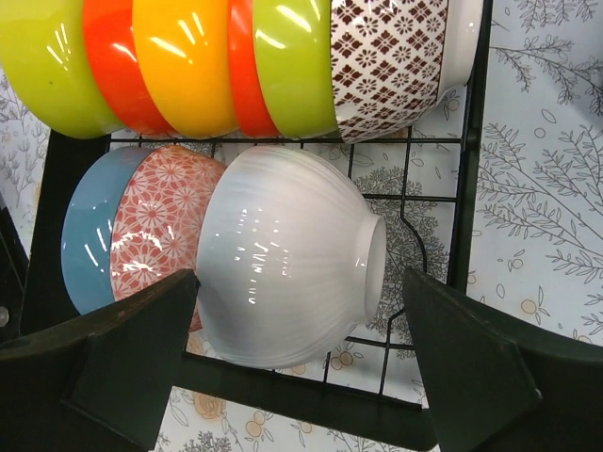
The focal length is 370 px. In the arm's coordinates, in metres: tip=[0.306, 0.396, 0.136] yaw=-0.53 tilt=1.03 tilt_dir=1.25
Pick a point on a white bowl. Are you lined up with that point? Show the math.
White bowl: at (292, 254)
Where the gripper would land if lowered straight down: (298, 277)
Offset right in the image ≈ -0.003 m
Offset up in the image ≈ 0.009 m
Image right, in the arm's axes = (cos(yaw), sin(yaw)) = (cos(-0.53), sin(-0.53)) = (0.863, -0.506)
Image up, in the arm's axes = (-sin(yaw), cos(yaw)) = (0.506, 0.863)
Move = offset right * image right + offset up * image up = -0.003 * (0.863, -0.506) + 0.009 * (0.506, 0.863) = (0.002, 0.009) m
Target = tip + move = (0.306, 0.396) + (0.002, 0.009) = (0.308, 0.405) m
Distance to move = sqrt(0.002^2 + 0.009^2) = 0.009 m
Lined up (within 0.02 m)? 0.009 < 0.02, so yes
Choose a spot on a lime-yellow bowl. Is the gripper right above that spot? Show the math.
Lime-yellow bowl: at (42, 52)
Where the gripper would land if lowered straight down: (298, 277)
Offset right in the image ≈ -0.162 m
Offset up in the image ≈ 0.132 m
Image right, in the arm's axes = (cos(yaw), sin(yaw)) = (cos(-0.53), sin(-0.53)) = (0.863, -0.506)
Image up, in the arm's axes = (-sin(yaw), cos(yaw)) = (0.506, 0.863)
Move = offset right * image right + offset up * image up = -0.162 * (0.863, -0.506) + 0.132 * (0.506, 0.863) = (-0.073, 0.196) m
Target = tip + move = (0.306, 0.396) + (-0.073, 0.196) = (0.233, 0.592) m
Distance to move = sqrt((-0.073)^2 + 0.196^2) = 0.209 m
Lined up (within 0.02 m)? 0.209 >= 0.02, so no
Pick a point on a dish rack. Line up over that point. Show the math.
Dish rack: at (311, 400)
Where the gripper would land if lowered straight down: (298, 277)
Offset right in the image ≈ -0.018 m (measured parallel to the ground, though from here the point appears right of the landing spot)
Offset up in the image ≈ -0.071 m
Image right, in the arm's axes = (cos(yaw), sin(yaw)) = (cos(-0.53), sin(-0.53)) = (0.863, -0.506)
Image up, in the arm's axes = (-sin(yaw), cos(yaw)) = (0.506, 0.863)
Move = offset right * image right + offset up * image up = -0.018 * (0.863, -0.506) + (-0.071) * (0.506, 0.863) = (-0.051, -0.052) m
Target = tip + move = (0.306, 0.396) + (-0.051, -0.052) = (0.255, 0.344) m
Distance to move = sqrt((-0.051)^2 + (-0.052)^2) = 0.073 m
Lined up already (within 0.02 m)? 0.073 >= 0.02, so no
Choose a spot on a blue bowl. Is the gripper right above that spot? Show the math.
Blue bowl: at (101, 187)
Where the gripper would land if lowered straight down: (298, 277)
Offset right in the image ≈ -0.107 m
Offset up in the image ≈ 0.045 m
Image right, in the arm's axes = (cos(yaw), sin(yaw)) = (cos(-0.53), sin(-0.53)) = (0.863, -0.506)
Image up, in the arm's axes = (-sin(yaw), cos(yaw)) = (0.506, 0.863)
Move = offset right * image right + offset up * image up = -0.107 * (0.863, -0.506) + 0.045 * (0.506, 0.863) = (-0.070, 0.093) m
Target = tip + move = (0.306, 0.396) + (-0.070, 0.093) = (0.236, 0.489) m
Distance to move = sqrt((-0.070)^2 + 0.093^2) = 0.116 m
Lined up (within 0.02 m)? 0.116 >= 0.02, so no
